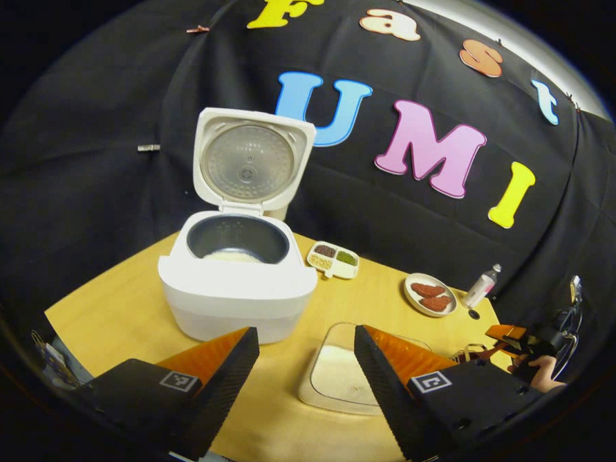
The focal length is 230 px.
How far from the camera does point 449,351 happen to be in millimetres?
394

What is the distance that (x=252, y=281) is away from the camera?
0.27 m

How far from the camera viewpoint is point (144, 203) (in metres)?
0.82

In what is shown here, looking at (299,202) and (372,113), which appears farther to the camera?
(299,202)

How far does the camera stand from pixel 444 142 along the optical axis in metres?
0.58

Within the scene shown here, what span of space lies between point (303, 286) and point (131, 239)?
3.208ft

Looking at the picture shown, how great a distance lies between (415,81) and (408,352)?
825mm

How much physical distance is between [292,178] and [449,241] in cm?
64.9

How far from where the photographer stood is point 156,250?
20.75 inches

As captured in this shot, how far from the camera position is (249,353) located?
0.389 ft

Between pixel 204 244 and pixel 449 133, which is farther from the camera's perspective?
pixel 449 133

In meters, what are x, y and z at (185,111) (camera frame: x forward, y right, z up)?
(0.714, -0.524, 0.586)

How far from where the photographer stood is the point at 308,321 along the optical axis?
1.483 ft

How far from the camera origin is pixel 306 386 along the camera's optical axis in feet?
0.86

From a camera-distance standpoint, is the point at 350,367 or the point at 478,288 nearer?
the point at 350,367

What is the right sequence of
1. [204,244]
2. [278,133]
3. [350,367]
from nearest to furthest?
1. [350,367]
2. [278,133]
3. [204,244]

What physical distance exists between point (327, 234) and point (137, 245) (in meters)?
0.92

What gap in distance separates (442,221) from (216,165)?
75.2 centimetres

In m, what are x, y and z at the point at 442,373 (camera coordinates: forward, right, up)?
(0.064, 0.060, -0.071)

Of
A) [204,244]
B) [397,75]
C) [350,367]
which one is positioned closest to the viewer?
[350,367]

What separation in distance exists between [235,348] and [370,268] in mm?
661

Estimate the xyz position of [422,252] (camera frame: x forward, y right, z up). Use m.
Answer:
(0.778, 0.449, -0.096)

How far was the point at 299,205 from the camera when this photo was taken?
0.84 meters
